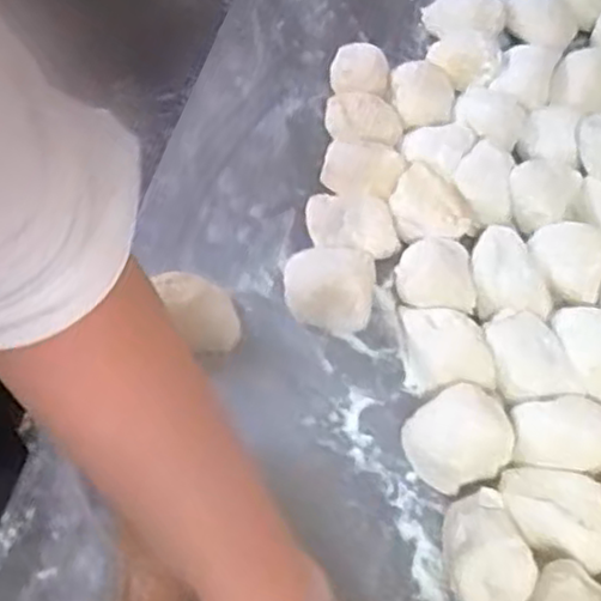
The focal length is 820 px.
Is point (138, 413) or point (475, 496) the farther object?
point (475, 496)

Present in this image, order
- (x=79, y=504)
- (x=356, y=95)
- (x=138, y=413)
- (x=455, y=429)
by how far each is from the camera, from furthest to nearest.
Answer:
(x=356, y=95), (x=79, y=504), (x=455, y=429), (x=138, y=413)

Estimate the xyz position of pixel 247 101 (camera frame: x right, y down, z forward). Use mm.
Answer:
(-40, -149, 601)

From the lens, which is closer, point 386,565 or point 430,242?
point 386,565

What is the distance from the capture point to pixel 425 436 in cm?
44.4

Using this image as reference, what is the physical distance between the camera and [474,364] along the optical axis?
461mm

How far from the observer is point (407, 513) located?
18.01 inches

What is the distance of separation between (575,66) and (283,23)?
0.780 ft

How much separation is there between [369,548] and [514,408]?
105mm

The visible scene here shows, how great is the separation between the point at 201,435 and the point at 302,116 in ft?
1.013

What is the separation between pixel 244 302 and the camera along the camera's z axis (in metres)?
0.529

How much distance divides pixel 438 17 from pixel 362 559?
383 mm

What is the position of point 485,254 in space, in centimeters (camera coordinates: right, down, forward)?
(10.9, -2.8, 48.1)

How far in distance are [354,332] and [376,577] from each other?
0.443 ft

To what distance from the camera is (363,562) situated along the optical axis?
450mm

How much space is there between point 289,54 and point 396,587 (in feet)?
1.287

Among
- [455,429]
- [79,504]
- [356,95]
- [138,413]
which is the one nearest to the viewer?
[138,413]

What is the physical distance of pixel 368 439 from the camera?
475mm

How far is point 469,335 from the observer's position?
18.15 inches

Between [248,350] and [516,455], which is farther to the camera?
[248,350]

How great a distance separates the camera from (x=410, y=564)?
1.465 ft

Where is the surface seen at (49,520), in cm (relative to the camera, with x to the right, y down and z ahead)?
(-13.5, 11.6, 47.7)

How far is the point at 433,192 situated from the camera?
50.8 cm
